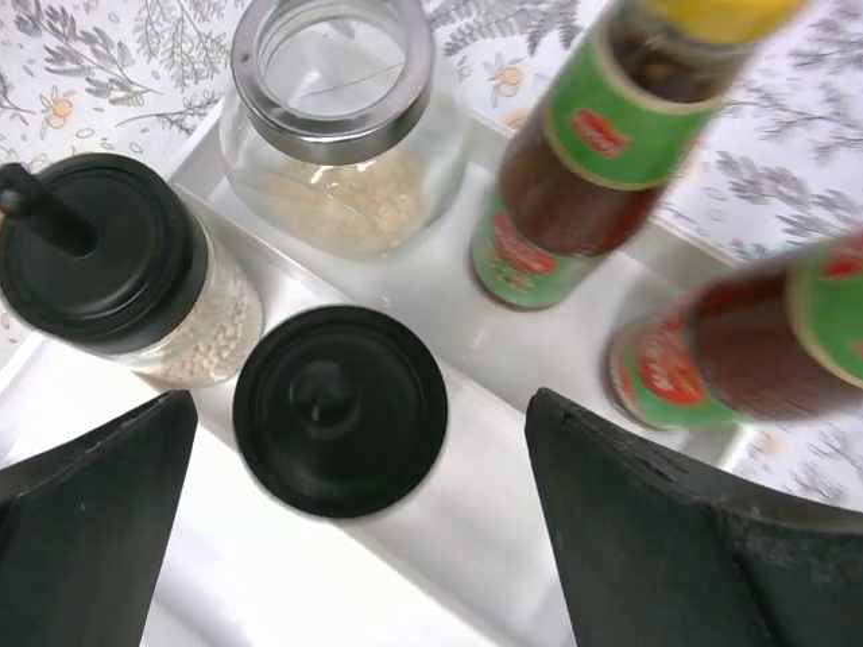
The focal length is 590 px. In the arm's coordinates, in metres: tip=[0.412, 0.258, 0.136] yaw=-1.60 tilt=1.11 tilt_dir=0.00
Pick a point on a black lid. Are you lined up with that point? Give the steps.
Black lid: pixel (340, 390)
Where the gripper would land if it went straight down: (359, 406)
Error right in the image ≈ -0.005 m
Error up in the image ≈ 0.005 m
Image right, in the arm's axes = (cos(yaw), sin(yaw)) = (cos(-1.60), sin(-1.60)) = (-0.029, -1.000)
Image up, in the arm's axes = (-sin(yaw), cos(yaw)) = (1.000, -0.029)
Move = error right × image right + error up × image up = -0.005 × (-0.029, -1.000) + 0.005 × (1.000, -0.029) = (0.005, 0.005) m
Goal = tip + move = (0.412, 0.258) + (0.005, 0.005) = (0.417, 0.263) m
Distance to move = √(0.005² + 0.005²) = 0.007 m
Lined up (within 0.02 m)? 0.007 < 0.02, so yes
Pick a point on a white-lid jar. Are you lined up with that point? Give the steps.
White-lid jar: pixel (344, 120)
Where the gripper would land if it went straight down: (359, 406)
Error right in the image ≈ -0.006 m
Error up in the image ≈ 0.093 m
Image right, in the arm's axes = (cos(yaw), sin(yaw)) = (cos(-1.60), sin(-1.60)) = (-0.029, -1.000)
Image up, in the arm's axes = (-sin(yaw), cos(yaw)) = (1.000, -0.029)
Move = error right × image right + error up × image up = -0.006 × (-0.029, -1.000) + 0.093 × (1.000, -0.029) = (0.093, 0.003) m
Goal = tip + move = (0.412, 0.258) + (0.093, 0.003) = (0.505, 0.261) m
Distance to move = √(0.093² + 0.003²) = 0.093 m
Lined up (within 0.02 m)? 0.093 ≥ 0.02, so no
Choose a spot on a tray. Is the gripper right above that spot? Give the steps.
Tray: pixel (448, 558)
Where the gripper would land if it went straight down: (359, 406)
Error right in the image ≈ 0.033 m
Error up in the image ≈ -0.055 m
Image right, in the arm's axes = (cos(yaw), sin(yaw)) = (cos(-1.60), sin(-1.60)) = (-0.029, -1.000)
Image up, in the arm's axes = (-sin(yaw), cos(yaw)) = (1.000, -0.029)
Move = error right × image right + error up × image up = 0.033 × (-0.029, -1.000) + (-0.055) × (1.000, -0.029) = (-0.056, -0.031) m
Goal = tip + move = (0.412, 0.258) + (-0.056, -0.031) = (0.356, 0.227) m
Distance to move = √((-0.056)² + (-0.031)²) = 0.064 m
Lined up (within 0.02 m)? 0.064 ≥ 0.02, so no
